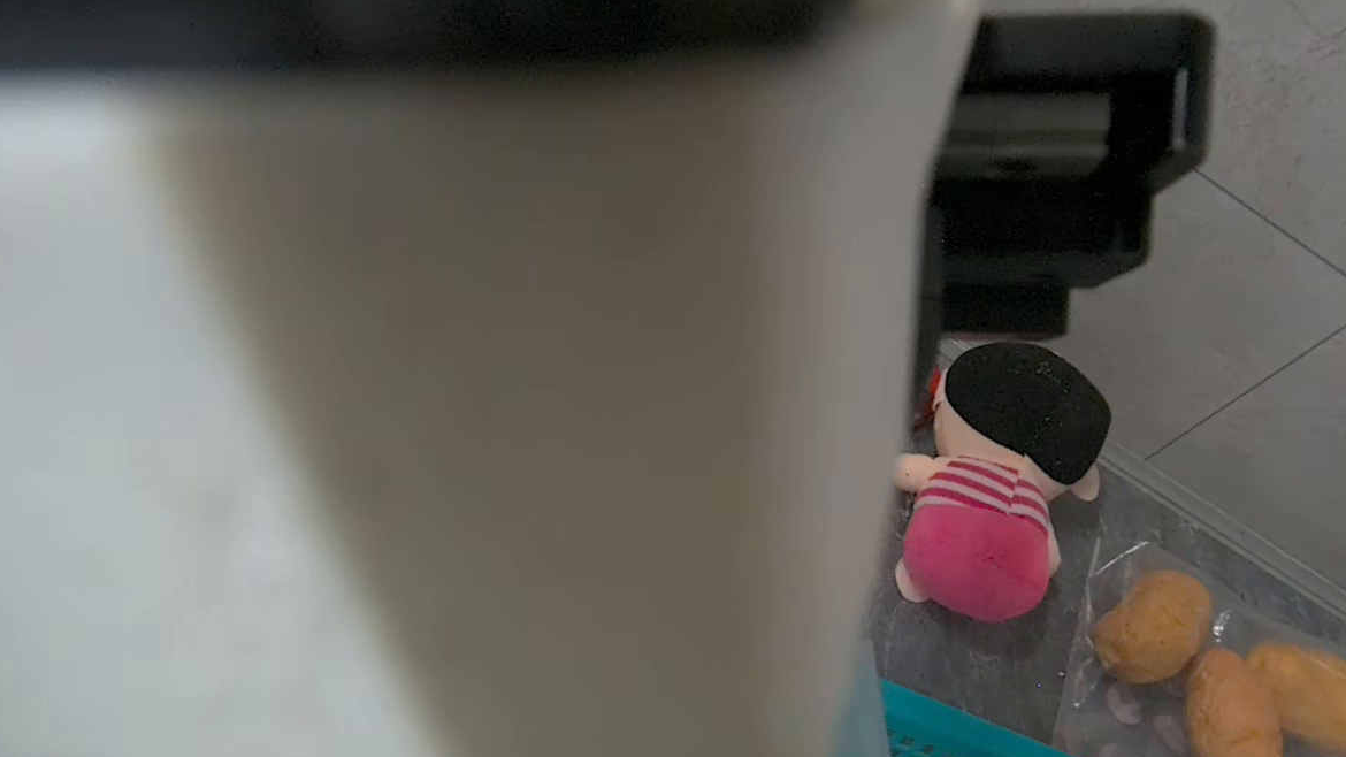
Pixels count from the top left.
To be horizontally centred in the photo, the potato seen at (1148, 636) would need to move left.
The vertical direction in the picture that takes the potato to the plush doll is up.
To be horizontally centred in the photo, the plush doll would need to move left.
